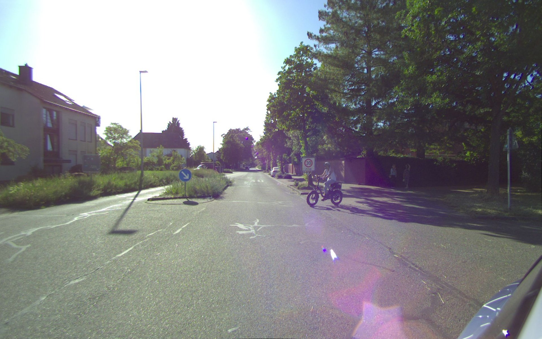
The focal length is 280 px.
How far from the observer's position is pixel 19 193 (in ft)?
35.5

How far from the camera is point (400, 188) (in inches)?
678

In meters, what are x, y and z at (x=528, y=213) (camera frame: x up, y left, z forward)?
(-1.43, -8.15, 8.74)

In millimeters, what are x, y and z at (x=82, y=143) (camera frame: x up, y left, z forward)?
(2123, 18308, 27806)

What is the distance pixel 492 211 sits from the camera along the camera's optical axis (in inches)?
358

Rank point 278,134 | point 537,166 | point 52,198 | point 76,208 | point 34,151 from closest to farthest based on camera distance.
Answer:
point 76,208, point 52,198, point 537,166, point 34,151, point 278,134

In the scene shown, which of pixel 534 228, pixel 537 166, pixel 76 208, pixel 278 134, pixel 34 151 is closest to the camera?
pixel 534 228

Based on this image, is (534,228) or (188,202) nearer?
(534,228)

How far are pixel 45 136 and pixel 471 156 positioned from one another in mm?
37304

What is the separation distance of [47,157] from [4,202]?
15186 mm

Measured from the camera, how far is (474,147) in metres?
25.4

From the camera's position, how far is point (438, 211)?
390 inches

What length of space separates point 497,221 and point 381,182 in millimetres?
12220

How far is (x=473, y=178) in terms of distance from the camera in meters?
24.6

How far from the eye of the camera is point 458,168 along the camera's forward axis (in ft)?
84.2

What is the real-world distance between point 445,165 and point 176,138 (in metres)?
70.0

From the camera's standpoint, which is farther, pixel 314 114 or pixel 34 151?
pixel 34 151

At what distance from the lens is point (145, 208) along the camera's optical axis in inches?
380

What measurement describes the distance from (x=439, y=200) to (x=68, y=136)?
29.4 m

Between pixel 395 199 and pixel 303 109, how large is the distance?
845cm

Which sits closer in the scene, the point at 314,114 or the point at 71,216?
the point at 71,216

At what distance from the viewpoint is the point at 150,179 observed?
21.6 metres

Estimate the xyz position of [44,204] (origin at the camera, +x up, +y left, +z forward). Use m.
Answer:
(-1.41, 8.62, 10.84)
